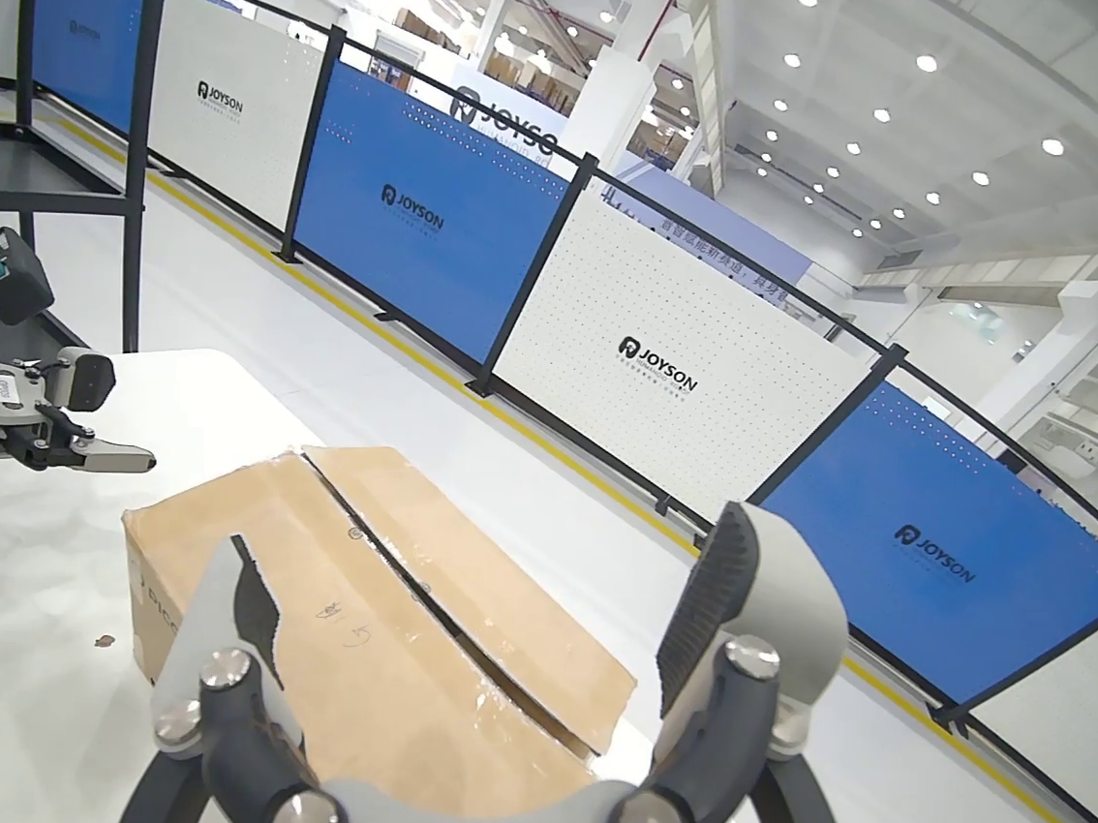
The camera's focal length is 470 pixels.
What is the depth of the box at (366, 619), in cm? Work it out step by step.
Physical size ≈ 31.4 cm
Endpoints: (163, 501), (595, 753)
Apparent size = √((595 − 163)² + (753 − 501)²) = 500 px
Depth = focal length × physical size / apparent size = 470 × 31.4 / 500 = 29.5 cm
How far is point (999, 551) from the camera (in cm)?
184.4
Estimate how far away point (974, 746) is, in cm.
204.4
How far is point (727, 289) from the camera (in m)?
1.981
